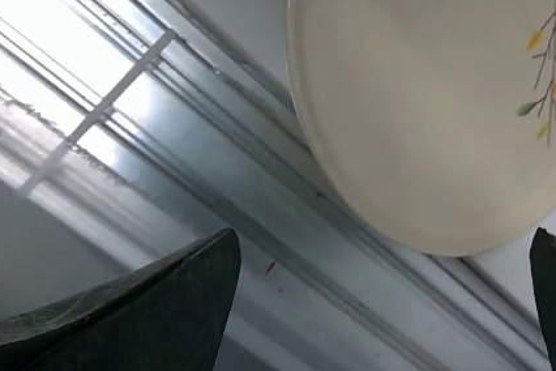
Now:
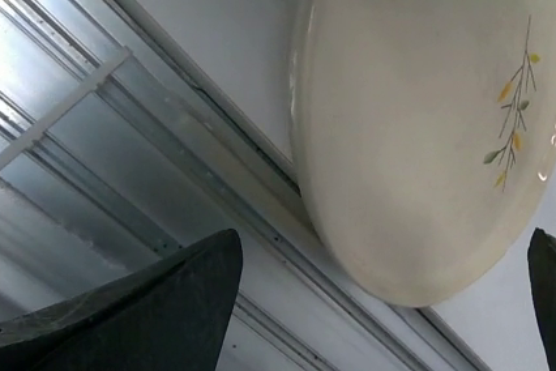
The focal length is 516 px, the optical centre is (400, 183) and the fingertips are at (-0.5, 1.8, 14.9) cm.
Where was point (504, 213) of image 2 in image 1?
[552, 166]
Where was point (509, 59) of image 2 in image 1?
[536, 6]
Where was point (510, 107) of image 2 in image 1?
[545, 56]
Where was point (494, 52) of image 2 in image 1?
[515, 2]
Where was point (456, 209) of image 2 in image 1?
[489, 162]
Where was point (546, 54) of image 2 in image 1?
out of view
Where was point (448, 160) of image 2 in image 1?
[475, 113]
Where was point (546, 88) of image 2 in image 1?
out of view
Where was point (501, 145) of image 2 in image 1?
[539, 96]
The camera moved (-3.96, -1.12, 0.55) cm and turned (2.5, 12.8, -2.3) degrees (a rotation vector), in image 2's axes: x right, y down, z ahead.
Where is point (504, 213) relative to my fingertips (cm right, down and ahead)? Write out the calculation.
In image 1: (552, 166)
Lens distortion: small
Without the rotation = (552, 166) rotated by (-2.5, -12.8, 2.3) degrees = (433, 192)
Shift in x = 433 - 504 = -71 px
Pixels from centre = 433 - 400 = 33 px
Depth = (focal length · move right - pixels from centre · move ahead) / shift = (516 · (-3.96) - 33 · 0.55) / (-71) = (-2043.36 - 18.15) / (-71) = -2061.51 / (-71) = 29.0 cm
Right of the camera = (x - centre x) · depth / focal length = (504 - 400) · 29.0 / 516 = 5.8 cm
Down from the camera = (y - centre y) · depth / focal length = (213 - 183) · 29.0 / 516 = 1.7 cm
Offset = (right, down, depth) - fingertips = (5.8, 1.7, 29.0) - (-0.5, 1.8, 14.9) = (6.3, -0.1, 14.1) cm
Between the fingers? no
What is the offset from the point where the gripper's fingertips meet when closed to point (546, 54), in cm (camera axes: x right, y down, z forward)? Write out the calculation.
In image 1: out of view, so can't triangulate
Estimated depth ≈ 28.8 cm
Right of the camera = (x - centre x) · depth / focal length = (546 - 400) · 28.8 / 516 = 8.1 cm
Down from the camera = (y - centre y) · depth / focal length = (54 - 183) · 28.8 / 516 = -7.2 cm
Offset = (right, down, depth) - fingertips = (8.1, -7.2, 28.8) - (-0.5, 1.8, 14.9) = (8.6, -9.0, 13.9) cm
Between the fingers? no
